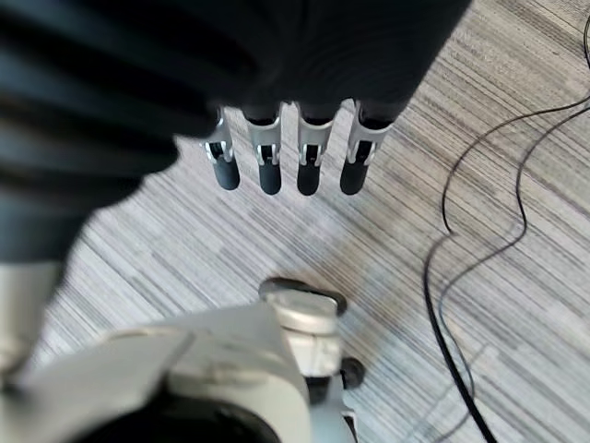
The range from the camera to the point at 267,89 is 2.7 in.
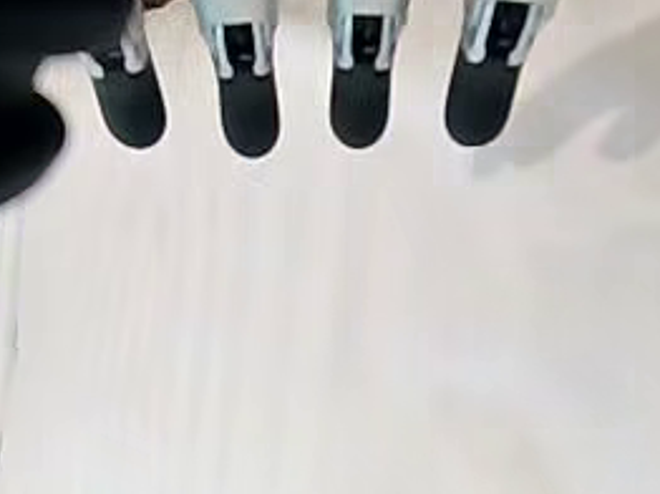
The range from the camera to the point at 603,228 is 9.9 in.
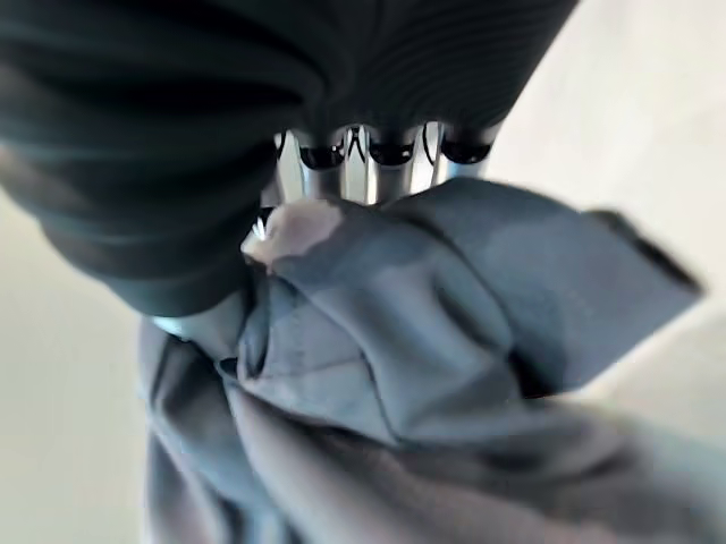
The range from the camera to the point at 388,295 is 3.0 in.
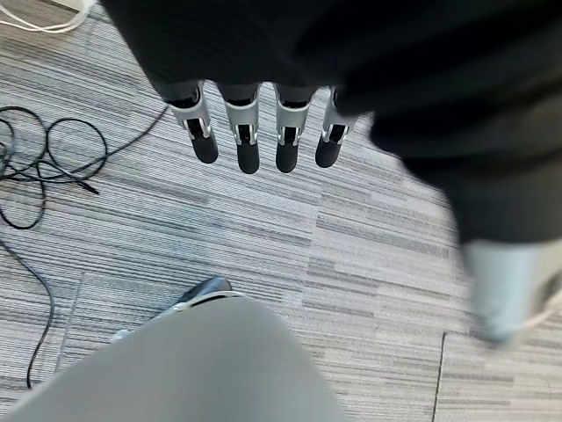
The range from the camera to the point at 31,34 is 19.6 in.
